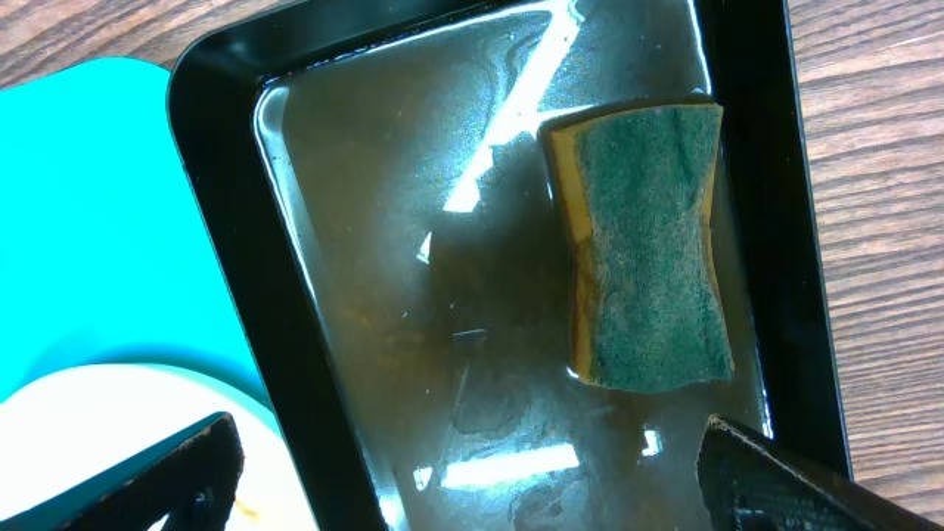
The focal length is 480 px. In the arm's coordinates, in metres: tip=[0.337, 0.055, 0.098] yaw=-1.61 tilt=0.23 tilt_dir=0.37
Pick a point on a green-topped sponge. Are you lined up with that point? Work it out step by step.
Green-topped sponge: pixel (634, 155)
Spot straight below the gripper: (492, 295)
Offset right in the picture ~ 0.045 m
Offset up in the picture ~ 0.056 m
Picture right, in the arm's axes = (cos(yaw), sin(yaw)) = (cos(-1.61), sin(-1.61)) = (-0.039, -0.999)
Picture up, in the arm's axes = (-sin(yaw), cos(yaw)) = (0.999, -0.039)
Move = offset right * picture right + offset up * picture up = 0.045 * (-0.039, -0.999) + 0.056 * (0.999, -0.039) = (0.054, -0.047) m
Target = tip + move = (0.337, 0.055) + (0.054, -0.047) = (0.391, 0.008) m
Length of the move = sqrt(0.054**2 + (-0.047)**2) = 0.072 m
Lined up (within 0.02 m)? 0.072 >= 0.02, so no
